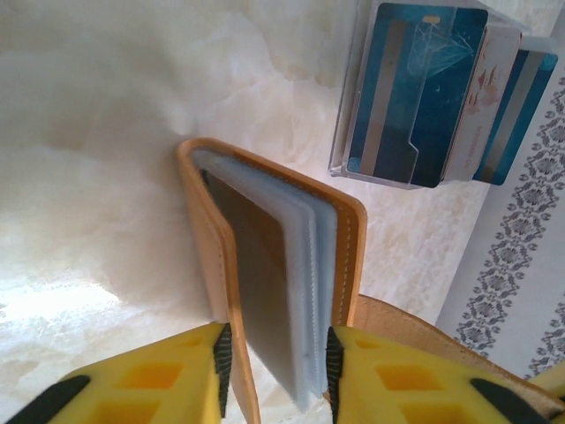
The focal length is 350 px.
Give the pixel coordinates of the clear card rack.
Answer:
(346, 132)

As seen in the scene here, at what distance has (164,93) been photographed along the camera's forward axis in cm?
12.3

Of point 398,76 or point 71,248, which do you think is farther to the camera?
point 398,76

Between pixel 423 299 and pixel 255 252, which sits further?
pixel 423 299

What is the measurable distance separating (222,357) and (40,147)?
0.263 feet

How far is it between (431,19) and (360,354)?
17.7 centimetres

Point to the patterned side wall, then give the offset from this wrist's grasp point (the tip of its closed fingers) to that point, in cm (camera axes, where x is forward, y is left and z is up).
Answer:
(521,265), offset (56.0, -46.5, -6.2)

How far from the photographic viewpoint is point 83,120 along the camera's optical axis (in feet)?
0.351

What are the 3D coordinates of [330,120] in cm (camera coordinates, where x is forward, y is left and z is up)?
(20.3, -3.2, 5.5)

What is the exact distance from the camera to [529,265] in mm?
647

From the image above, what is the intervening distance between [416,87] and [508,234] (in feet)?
2.020

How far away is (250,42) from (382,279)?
296mm

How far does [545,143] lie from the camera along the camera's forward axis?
0.633 metres

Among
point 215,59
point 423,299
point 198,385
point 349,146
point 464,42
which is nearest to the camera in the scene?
point 198,385

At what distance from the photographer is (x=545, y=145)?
0.633m

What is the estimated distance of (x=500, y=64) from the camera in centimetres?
19.8

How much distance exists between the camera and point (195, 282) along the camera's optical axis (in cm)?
16.6

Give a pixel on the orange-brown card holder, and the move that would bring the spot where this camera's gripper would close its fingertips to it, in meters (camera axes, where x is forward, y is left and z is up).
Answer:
(265, 256), offset (0.009, 0.004, 0.022)

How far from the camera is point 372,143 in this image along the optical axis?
0.205m

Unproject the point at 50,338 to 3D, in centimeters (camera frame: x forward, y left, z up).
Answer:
(12.3, 8.1, -4.4)
